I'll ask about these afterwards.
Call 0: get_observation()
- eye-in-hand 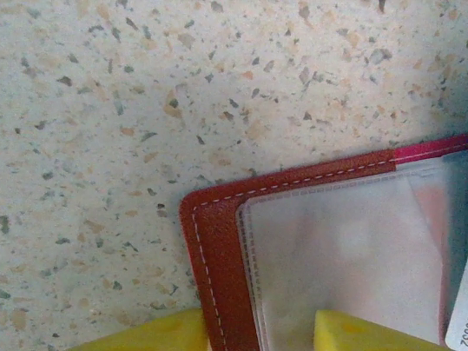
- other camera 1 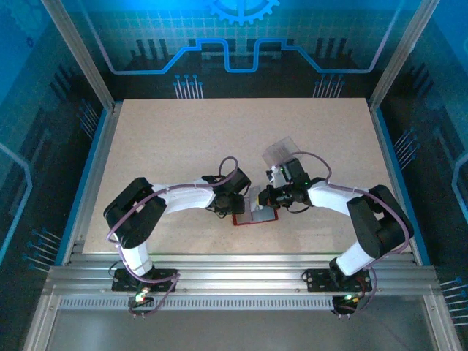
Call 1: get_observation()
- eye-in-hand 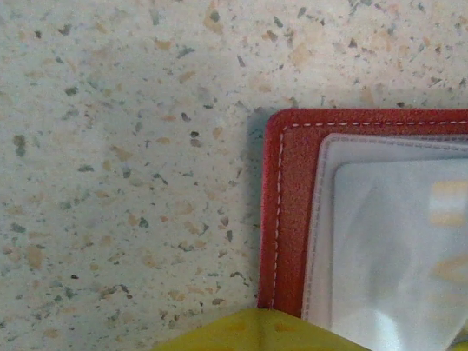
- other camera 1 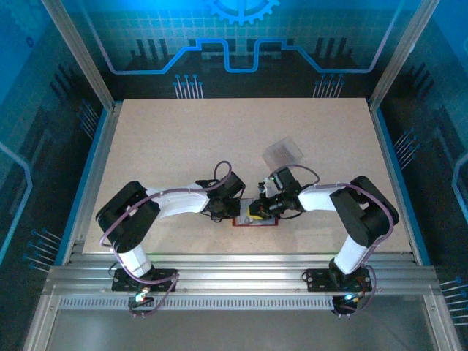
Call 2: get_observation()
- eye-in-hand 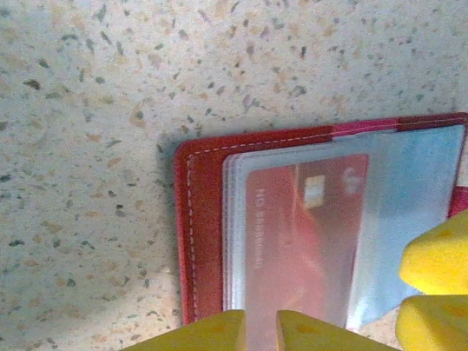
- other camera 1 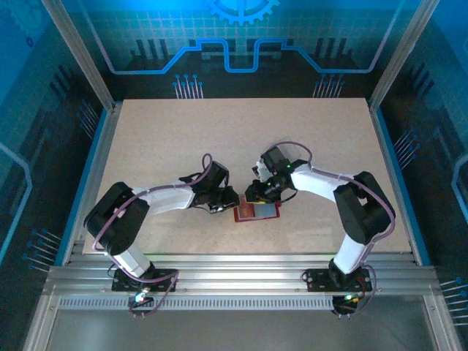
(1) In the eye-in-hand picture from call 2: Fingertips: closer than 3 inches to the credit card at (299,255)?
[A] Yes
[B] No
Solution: [A] Yes
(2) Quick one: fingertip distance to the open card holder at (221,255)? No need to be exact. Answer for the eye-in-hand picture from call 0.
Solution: 1 inch
